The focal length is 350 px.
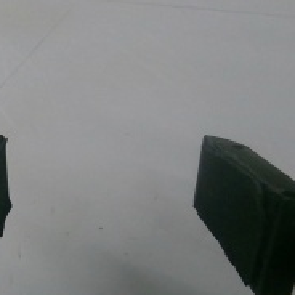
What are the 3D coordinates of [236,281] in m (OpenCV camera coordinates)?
(0.030, 0.047, 0.131)

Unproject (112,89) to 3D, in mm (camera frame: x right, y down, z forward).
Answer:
(-20, -33, 198)

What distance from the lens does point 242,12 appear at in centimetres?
24.5

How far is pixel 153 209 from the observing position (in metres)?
0.149

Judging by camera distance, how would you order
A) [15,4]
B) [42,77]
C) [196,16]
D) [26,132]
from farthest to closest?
[15,4]
[196,16]
[42,77]
[26,132]

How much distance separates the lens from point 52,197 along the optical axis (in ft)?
0.497

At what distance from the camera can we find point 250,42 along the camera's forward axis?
0.223 m

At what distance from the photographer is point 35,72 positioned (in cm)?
21.0

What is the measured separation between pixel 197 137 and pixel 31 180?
8.2 cm

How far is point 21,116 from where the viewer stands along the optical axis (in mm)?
186

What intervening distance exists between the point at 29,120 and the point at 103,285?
0.099 meters

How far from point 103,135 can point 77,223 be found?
0.165 feet

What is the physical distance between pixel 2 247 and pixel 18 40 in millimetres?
158

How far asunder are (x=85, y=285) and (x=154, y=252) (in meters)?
0.029

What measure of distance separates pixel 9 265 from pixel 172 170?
8.1 cm

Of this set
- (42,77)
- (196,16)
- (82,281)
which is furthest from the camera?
(196,16)

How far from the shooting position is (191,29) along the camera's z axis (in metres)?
0.234

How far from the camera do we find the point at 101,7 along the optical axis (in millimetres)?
259

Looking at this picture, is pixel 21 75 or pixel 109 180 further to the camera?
pixel 21 75

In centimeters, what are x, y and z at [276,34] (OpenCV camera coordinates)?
(7.5, -6.7, 22.8)

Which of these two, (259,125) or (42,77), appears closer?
(259,125)

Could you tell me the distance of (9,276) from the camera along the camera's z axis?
128 millimetres

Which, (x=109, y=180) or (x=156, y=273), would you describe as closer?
(x=156, y=273)
